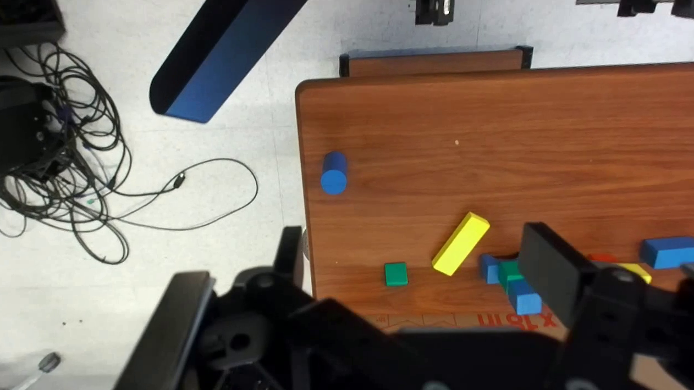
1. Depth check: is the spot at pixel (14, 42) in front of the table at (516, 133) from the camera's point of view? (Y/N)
N
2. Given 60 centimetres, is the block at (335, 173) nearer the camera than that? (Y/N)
Y
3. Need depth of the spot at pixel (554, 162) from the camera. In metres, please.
0.502 metres
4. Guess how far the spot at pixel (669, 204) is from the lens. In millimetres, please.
522 millimetres
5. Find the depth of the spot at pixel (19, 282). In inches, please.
63.4 inches
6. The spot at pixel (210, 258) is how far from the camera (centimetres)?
152.0 centimetres
